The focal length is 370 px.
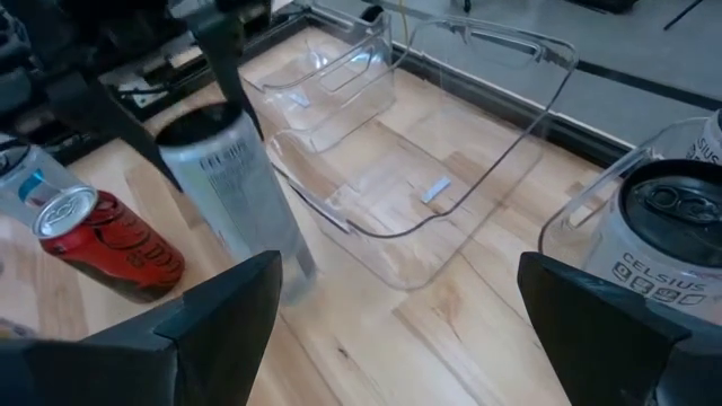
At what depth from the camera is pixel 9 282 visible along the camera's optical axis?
17.16 inches

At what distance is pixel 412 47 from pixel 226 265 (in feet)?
1.256

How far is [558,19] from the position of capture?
6.640ft

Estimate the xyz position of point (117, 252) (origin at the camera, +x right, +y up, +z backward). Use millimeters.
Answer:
(-215, -40, -313)

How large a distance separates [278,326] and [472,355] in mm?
168

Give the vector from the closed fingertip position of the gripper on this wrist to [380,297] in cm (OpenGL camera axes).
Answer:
(0.0, -6.3, -21.6)

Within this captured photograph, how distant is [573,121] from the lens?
0.375 metres

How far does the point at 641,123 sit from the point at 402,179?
5.019 feet

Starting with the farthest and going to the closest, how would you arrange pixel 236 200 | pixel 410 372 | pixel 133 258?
pixel 133 258
pixel 410 372
pixel 236 200

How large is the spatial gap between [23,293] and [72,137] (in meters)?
0.271

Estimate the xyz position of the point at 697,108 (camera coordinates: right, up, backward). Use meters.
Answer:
(1.309, 0.384, -1.445)

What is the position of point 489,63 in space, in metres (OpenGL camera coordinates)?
(0.133, 0.157, -0.404)

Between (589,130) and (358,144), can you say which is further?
(358,144)

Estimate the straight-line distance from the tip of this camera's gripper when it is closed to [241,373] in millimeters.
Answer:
51

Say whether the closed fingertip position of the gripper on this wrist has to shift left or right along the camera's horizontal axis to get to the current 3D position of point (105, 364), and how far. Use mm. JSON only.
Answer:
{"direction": "left", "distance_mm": 43}

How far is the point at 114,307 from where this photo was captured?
1.248 ft

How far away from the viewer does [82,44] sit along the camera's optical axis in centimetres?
20.1

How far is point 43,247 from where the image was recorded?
291 millimetres

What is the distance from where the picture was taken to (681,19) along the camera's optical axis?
70.78 inches

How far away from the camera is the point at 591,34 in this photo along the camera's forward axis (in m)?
1.884

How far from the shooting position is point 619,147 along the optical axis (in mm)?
347

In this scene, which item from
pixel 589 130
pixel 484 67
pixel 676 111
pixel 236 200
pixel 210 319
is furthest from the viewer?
pixel 676 111

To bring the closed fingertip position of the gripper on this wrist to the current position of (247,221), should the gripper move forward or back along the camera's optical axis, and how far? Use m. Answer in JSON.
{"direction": "forward", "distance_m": 0.132}

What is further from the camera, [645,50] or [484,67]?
[645,50]

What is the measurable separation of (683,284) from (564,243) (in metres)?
0.180

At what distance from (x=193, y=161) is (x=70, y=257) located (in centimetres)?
18.2
